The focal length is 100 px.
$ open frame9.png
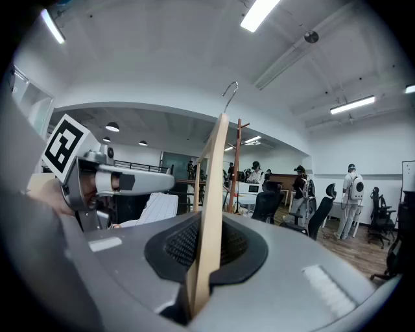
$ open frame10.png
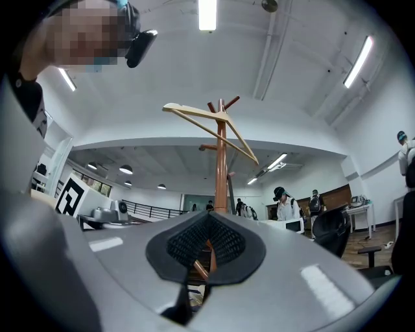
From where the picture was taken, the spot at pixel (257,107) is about 1.7 meters away.
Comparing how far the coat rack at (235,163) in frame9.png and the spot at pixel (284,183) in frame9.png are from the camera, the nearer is the coat rack at (235,163) in frame9.png.
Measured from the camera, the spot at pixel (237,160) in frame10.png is 4.5 meters away.
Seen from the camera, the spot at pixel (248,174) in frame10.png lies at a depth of 6.0 meters.
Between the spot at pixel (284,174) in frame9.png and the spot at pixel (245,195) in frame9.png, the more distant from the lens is the spot at pixel (284,174) in frame9.png.
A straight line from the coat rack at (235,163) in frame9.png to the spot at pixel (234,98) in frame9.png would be 1.7 meters long.
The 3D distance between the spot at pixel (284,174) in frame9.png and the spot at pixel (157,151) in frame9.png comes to 7.9 meters.
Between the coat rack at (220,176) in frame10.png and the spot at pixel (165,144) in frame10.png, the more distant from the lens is the spot at pixel (165,144) in frame10.png.
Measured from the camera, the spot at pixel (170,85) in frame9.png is 1.4 meters away.
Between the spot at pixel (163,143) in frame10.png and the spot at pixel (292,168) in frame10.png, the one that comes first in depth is the spot at pixel (163,143) in frame10.png.
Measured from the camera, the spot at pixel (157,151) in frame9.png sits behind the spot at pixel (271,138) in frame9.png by 4.5 meters.
